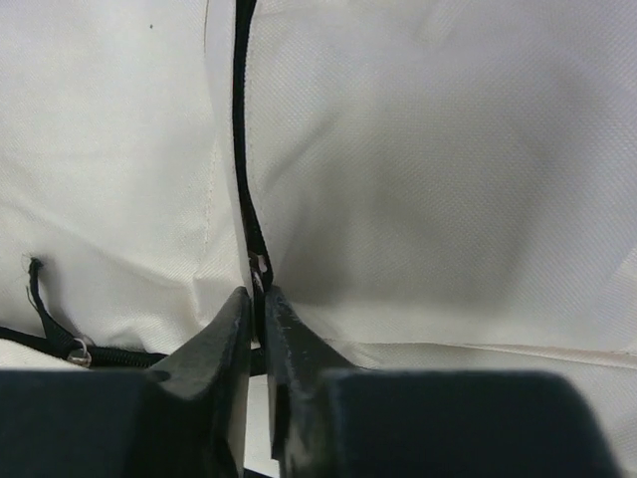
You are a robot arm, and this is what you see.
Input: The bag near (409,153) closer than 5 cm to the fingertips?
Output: No
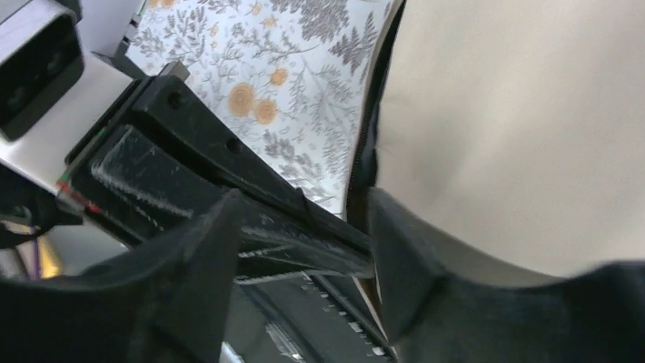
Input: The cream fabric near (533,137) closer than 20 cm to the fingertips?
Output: Yes
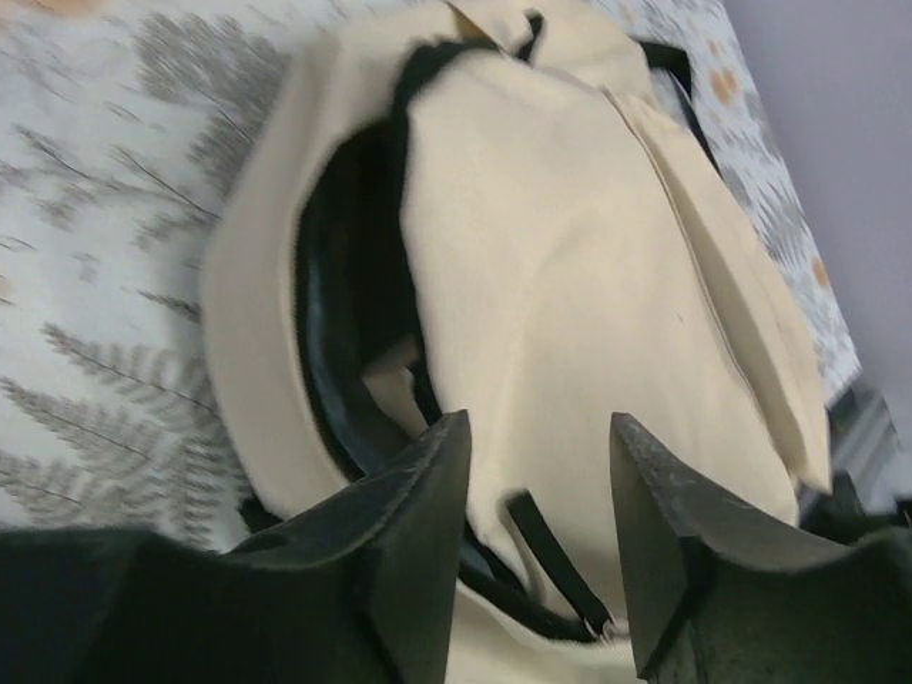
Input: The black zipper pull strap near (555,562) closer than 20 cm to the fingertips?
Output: Yes
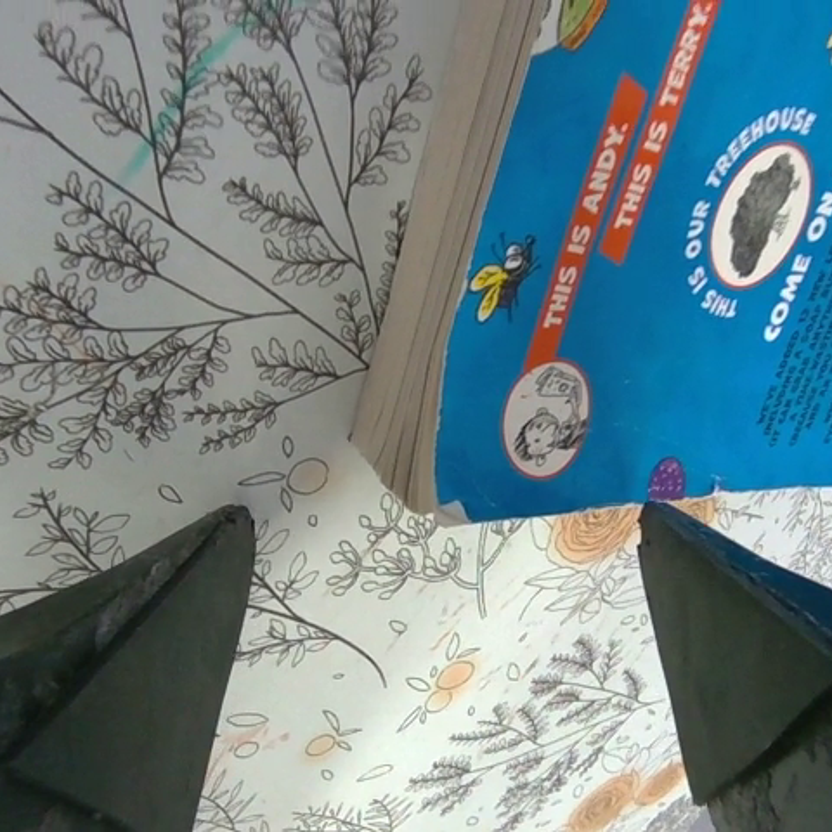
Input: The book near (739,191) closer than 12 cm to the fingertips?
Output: Yes
